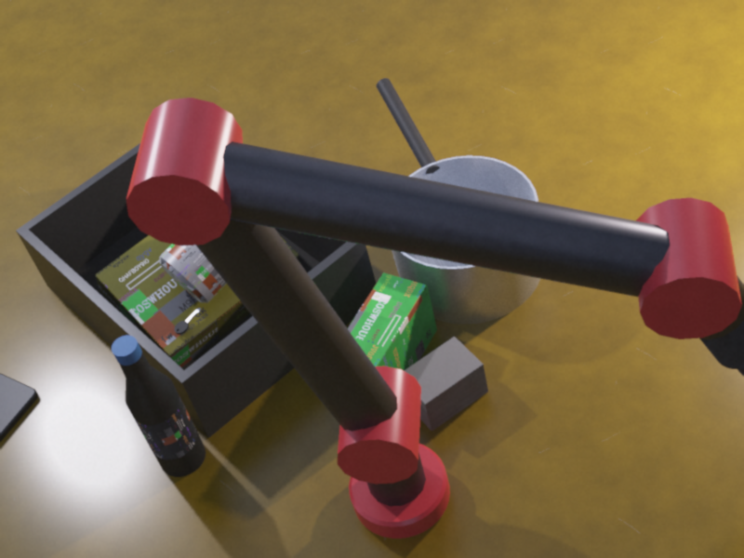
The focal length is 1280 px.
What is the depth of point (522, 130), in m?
1.895
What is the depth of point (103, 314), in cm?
165.7
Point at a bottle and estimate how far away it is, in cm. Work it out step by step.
Position in the image: (159, 411)
Endpoints: (133, 416), (178, 394)
Size in pixels = √((178 − 133)² + (416 − 394)²) = 50 px
Physical size ≈ 5.8 cm
Distance = focal length × physical size ÷ size in pixels = 1280 × 5.8 ÷ 50 = 148.5 cm
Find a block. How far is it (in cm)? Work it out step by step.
Position in the image: (447, 381)
Endpoints: (427, 355), (463, 408)
Size in pixels = √((463 − 427)² + (408 − 355)²) = 64 px
Physical size ≈ 8.0 cm
Distance = focal length × physical size ÷ size in pixels = 1280 × 8.0 ÷ 64 = 160.0 cm
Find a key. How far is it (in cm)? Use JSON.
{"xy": [184, 325], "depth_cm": 165.8}
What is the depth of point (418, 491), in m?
1.474
